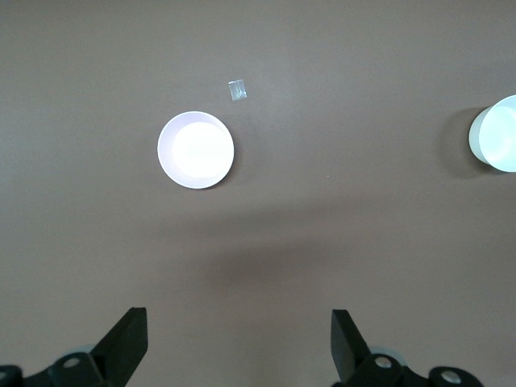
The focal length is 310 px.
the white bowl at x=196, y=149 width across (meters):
0.124
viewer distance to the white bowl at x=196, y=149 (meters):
0.525
